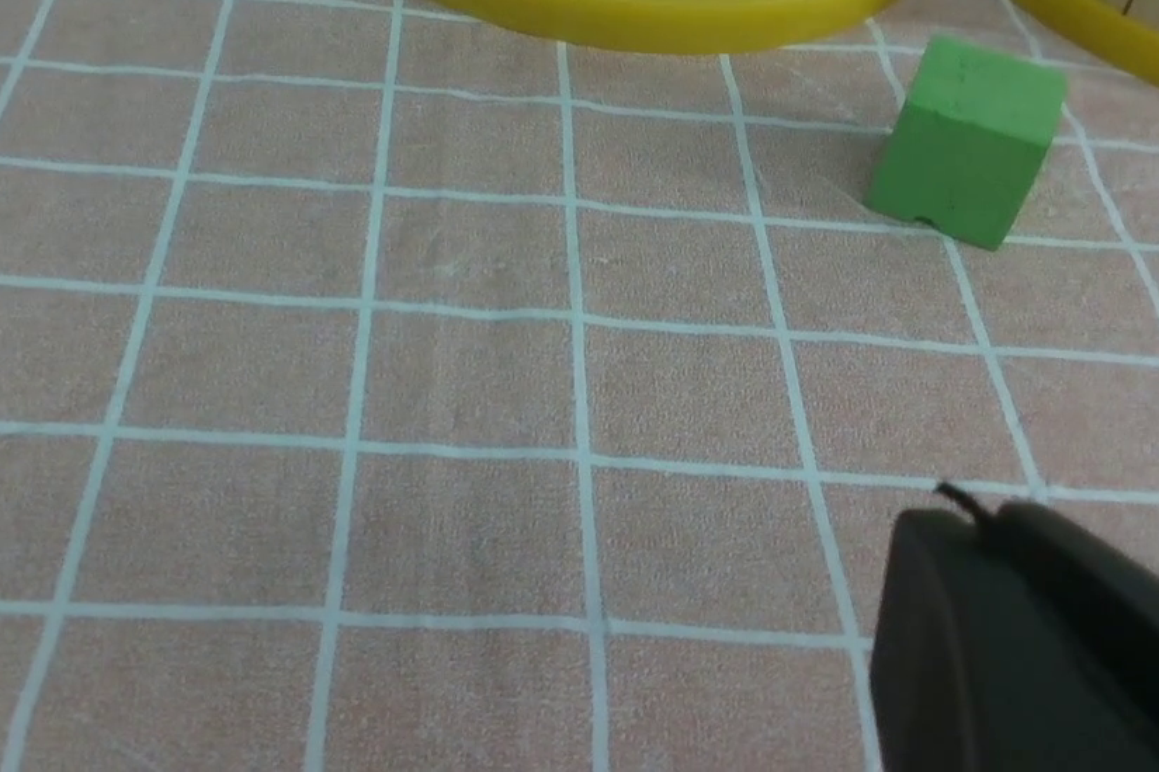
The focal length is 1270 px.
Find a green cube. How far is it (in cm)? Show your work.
Position in the image: (967, 142)
Opposite edges: (934, 227), (1003, 54)
Size in the image = √((1003 - 934)² + (227 - 54)²) = 186 px
Real size ≈ 4.7 cm
Depth = focal length × real size / size in the image = 1270 × 4.7 / 186 = 32.1 cm
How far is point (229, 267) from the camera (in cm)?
29.1
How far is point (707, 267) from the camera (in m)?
0.306
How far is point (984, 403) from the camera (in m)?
0.284
